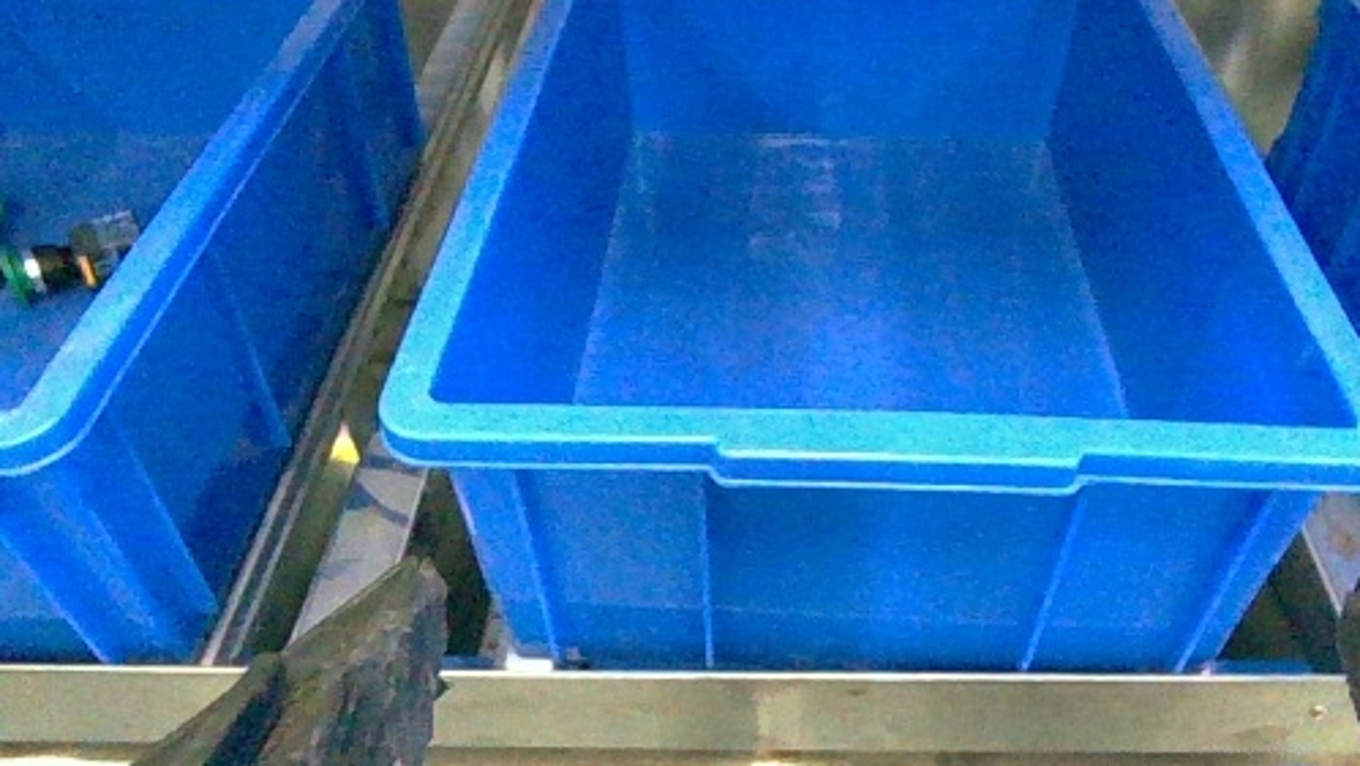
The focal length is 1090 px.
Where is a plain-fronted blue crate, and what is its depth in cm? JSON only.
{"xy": [881, 317], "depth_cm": 68.2}
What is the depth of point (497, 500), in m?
0.400
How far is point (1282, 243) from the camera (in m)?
0.462
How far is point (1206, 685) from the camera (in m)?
0.434
